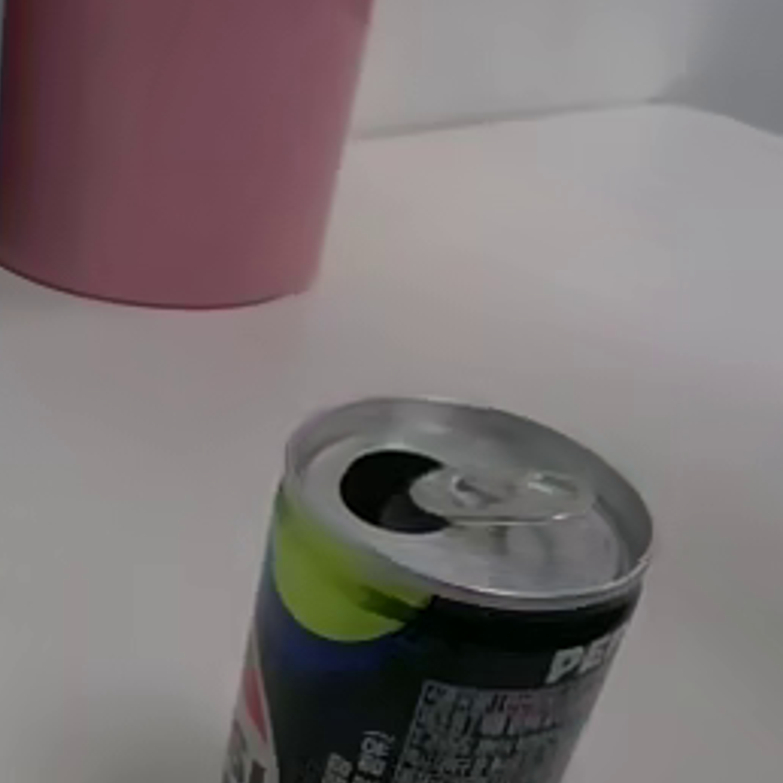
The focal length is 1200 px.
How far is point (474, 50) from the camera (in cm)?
72.0
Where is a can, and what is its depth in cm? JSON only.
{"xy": [414, 769], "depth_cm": 16.2}
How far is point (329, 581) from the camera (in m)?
0.156
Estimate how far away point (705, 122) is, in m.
0.868
